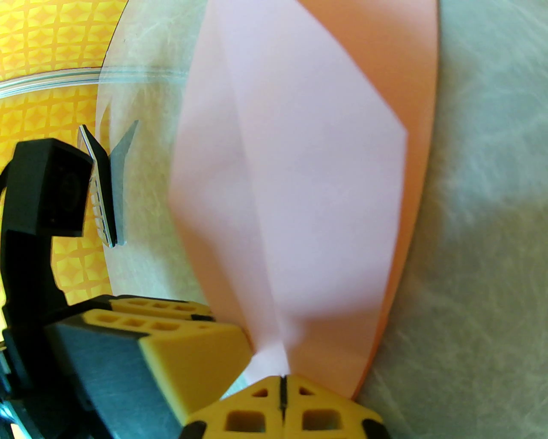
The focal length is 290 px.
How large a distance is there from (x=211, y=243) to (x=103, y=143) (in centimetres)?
39.4

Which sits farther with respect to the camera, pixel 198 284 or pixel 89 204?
pixel 89 204

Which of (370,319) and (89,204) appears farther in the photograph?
(89,204)

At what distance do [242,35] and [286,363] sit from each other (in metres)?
0.116

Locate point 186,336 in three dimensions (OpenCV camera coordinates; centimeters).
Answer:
(-2.9, 3.1, 8.2)

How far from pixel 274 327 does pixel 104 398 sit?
0.221 feet

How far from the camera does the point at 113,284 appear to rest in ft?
1.563

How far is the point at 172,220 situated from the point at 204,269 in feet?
0.151

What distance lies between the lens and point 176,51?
13.1 cm

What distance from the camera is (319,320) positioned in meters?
0.077

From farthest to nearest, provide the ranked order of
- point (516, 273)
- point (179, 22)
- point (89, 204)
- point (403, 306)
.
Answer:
point (89, 204), point (179, 22), point (403, 306), point (516, 273)

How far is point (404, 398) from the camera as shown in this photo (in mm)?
62

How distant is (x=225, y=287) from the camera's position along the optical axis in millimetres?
113

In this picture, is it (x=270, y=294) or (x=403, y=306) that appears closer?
(x=403, y=306)

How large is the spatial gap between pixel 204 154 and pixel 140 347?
3.06 inches

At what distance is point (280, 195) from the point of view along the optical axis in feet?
0.266

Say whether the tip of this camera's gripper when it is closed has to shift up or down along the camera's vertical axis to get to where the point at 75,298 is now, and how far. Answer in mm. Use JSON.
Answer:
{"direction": "down", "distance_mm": 94}

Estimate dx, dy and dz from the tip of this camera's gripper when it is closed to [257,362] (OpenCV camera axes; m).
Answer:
(-0.011, 0.000, 0.013)

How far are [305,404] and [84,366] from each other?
73 mm

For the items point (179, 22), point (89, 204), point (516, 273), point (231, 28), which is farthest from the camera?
point (89, 204)

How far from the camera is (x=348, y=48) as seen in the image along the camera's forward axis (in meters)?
0.056

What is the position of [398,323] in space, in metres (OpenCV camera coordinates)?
(0.028, 0.020, 0.062)

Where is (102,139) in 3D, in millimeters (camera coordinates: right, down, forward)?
(-301, -164, 393)

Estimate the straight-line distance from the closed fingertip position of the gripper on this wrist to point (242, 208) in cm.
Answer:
6.0

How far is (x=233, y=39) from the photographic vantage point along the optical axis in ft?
0.285

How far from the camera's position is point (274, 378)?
82 mm

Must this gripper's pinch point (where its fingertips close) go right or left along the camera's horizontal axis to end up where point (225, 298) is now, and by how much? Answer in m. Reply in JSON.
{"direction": "left", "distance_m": 0.024}
